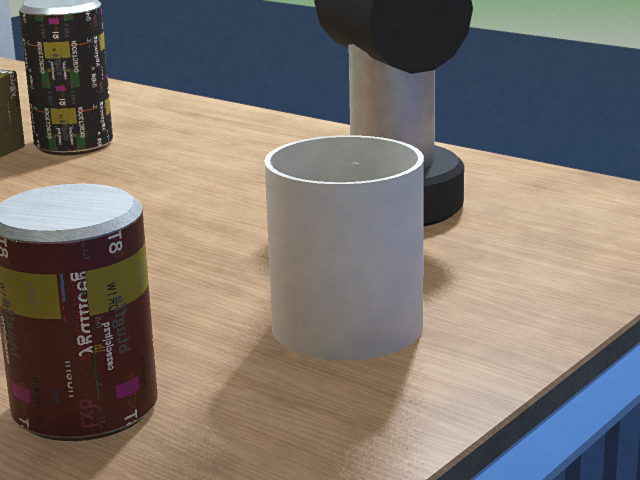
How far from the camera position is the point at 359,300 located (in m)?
0.688

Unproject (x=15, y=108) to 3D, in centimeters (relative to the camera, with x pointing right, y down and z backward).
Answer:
(-25.3, -10.9, -107.0)

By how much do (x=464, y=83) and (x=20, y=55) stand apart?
1984 mm

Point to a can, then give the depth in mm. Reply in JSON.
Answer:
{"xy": [76, 311], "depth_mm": 598}

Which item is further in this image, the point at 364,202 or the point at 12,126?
the point at 12,126

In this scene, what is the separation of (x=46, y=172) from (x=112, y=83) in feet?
0.921

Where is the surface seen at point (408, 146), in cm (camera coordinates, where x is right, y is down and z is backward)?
(5.0, -5.2, -72.2)

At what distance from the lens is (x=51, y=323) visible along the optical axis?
600 millimetres

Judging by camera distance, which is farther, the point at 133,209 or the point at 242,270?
the point at 242,270

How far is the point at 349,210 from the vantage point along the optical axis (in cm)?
66.9

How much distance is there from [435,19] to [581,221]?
0.572 feet

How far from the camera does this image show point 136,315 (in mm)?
620

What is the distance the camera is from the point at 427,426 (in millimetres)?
631

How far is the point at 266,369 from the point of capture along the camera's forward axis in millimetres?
693

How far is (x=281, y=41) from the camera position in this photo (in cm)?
573.9

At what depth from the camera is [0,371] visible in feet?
2.293

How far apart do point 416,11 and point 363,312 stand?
0.240 metres

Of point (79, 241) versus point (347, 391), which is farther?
point (347, 391)
